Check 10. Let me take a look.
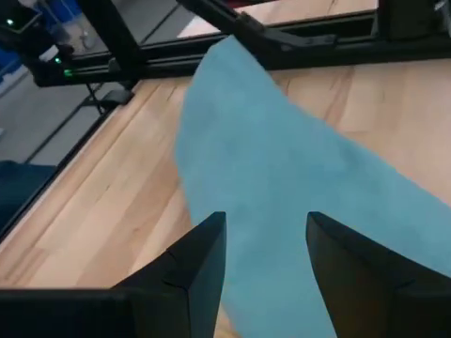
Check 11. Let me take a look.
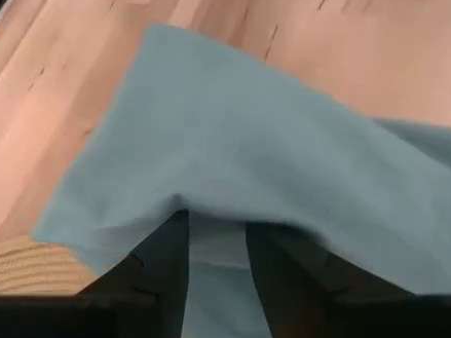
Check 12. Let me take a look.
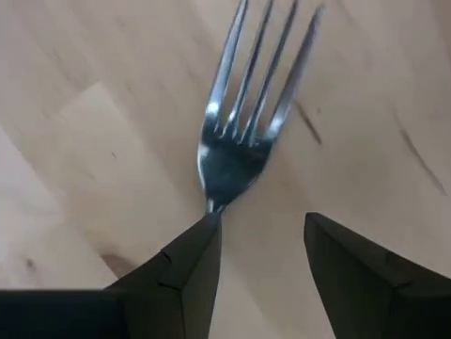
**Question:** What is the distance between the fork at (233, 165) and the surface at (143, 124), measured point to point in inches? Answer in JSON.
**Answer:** {"result_in": 1.5}

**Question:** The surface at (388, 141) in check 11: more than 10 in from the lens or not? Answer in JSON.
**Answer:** {"result": false}

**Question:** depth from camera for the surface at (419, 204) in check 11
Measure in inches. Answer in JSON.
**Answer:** {"result_in": 5.9}

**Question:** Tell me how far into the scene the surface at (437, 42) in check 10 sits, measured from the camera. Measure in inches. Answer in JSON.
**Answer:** {"result_in": 10.6}

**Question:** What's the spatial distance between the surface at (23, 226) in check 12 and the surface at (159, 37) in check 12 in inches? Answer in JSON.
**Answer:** {"result_in": 3.9}

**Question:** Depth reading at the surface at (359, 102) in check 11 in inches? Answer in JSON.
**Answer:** {"result_in": 7.2}

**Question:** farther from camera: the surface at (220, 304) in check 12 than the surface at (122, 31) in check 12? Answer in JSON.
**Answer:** {"result": true}

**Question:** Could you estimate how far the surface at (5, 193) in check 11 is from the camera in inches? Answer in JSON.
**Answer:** {"result_in": 8.1}

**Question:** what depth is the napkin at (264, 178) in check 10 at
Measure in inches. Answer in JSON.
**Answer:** {"result_in": 9.9}

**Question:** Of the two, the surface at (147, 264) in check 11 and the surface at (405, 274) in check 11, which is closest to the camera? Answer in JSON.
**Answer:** {"result": "surface at (147, 264) in check 11"}

